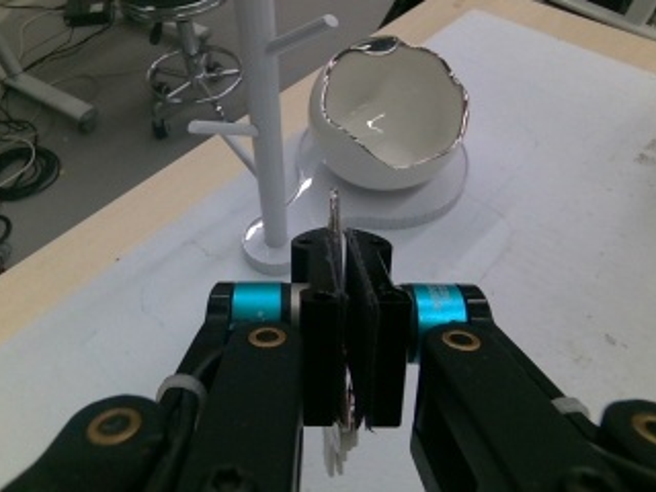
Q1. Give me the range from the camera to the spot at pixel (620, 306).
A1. 14.6in

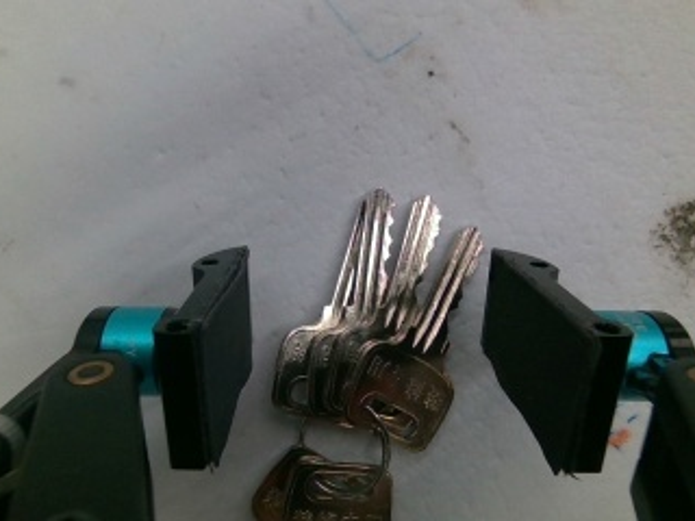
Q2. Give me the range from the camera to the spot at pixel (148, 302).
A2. 4.1in

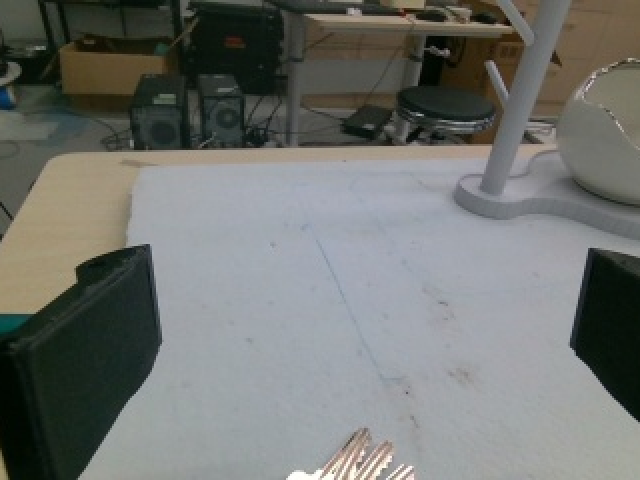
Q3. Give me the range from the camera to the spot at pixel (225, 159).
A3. 17.9in

